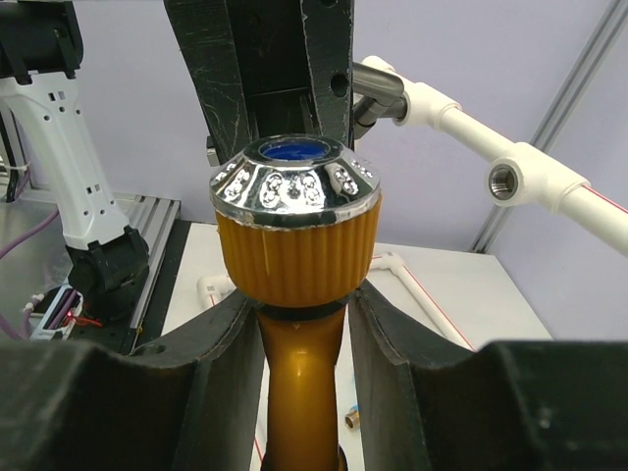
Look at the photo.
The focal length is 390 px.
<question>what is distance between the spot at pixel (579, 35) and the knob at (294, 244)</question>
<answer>83.6 cm</answer>
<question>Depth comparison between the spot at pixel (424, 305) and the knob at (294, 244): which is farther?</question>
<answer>the spot at pixel (424, 305)</answer>
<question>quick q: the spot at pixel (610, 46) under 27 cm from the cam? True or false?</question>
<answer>false</answer>
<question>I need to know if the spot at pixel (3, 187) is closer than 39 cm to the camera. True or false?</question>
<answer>false</answer>
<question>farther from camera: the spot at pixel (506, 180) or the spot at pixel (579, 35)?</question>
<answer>the spot at pixel (579, 35)</answer>
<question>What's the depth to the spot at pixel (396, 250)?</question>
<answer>85.1 cm</answer>
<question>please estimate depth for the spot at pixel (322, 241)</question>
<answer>9.1 cm</answer>
